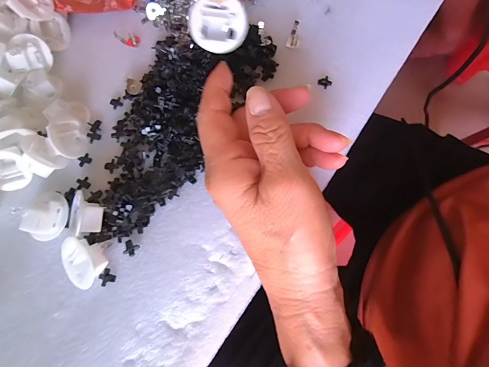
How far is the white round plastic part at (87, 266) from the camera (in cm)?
20.6
